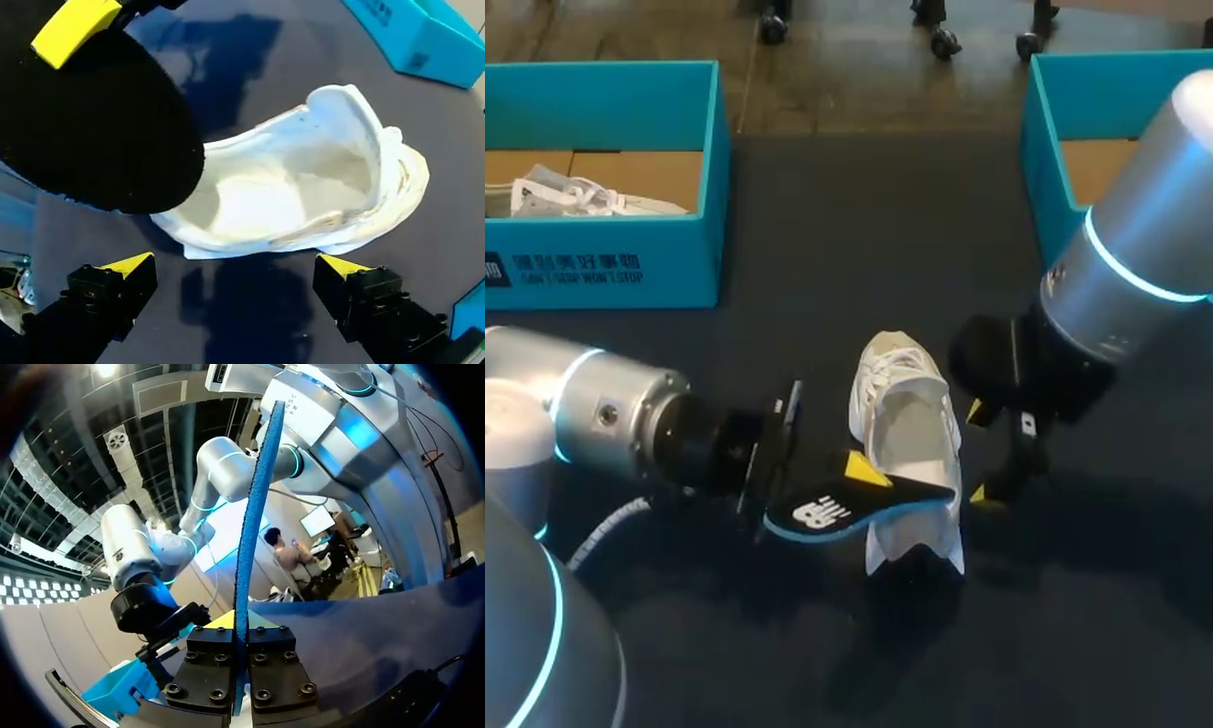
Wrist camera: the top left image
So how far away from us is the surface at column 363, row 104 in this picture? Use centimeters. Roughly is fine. 8
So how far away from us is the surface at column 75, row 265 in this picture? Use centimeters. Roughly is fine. 22
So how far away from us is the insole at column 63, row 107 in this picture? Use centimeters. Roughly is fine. 7
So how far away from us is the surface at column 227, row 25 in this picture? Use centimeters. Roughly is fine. 35
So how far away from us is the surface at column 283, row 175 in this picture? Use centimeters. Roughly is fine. 20
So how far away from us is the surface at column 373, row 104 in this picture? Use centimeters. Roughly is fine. 28
